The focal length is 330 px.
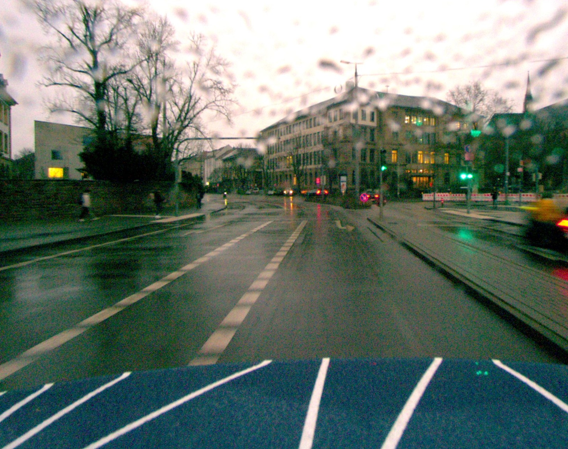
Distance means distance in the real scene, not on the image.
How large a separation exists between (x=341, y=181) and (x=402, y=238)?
50.1 m

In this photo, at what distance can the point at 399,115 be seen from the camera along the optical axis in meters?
67.7

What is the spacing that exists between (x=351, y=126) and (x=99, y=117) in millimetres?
46946

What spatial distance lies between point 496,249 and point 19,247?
1425cm

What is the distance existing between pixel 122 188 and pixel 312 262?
68.4 ft

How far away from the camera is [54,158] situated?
72.6 m

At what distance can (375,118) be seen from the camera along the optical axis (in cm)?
6786

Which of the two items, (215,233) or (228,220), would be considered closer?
(215,233)

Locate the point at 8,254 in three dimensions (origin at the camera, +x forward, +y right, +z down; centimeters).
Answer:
(1067, -759, 76)

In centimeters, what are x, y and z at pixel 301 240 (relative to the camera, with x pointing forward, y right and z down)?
(1123, 71, 52)

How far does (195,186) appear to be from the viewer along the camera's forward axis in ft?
117

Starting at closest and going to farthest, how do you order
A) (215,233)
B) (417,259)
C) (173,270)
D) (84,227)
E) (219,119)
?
(417,259) < (173,270) < (215,233) < (84,227) < (219,119)

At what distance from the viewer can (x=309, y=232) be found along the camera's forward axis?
12995 mm

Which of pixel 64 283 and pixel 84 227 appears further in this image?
pixel 84 227

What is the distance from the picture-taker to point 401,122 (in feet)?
222

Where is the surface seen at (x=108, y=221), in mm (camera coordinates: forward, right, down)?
(20616, -9699, -287)

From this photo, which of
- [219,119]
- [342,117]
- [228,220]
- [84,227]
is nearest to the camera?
[84,227]

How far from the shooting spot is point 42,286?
7263 mm

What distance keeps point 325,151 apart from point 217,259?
55.0 meters

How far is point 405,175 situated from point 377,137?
1528 cm

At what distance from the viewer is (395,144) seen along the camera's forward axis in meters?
67.8

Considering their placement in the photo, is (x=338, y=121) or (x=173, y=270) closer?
(x=173, y=270)

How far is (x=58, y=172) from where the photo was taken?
7699cm
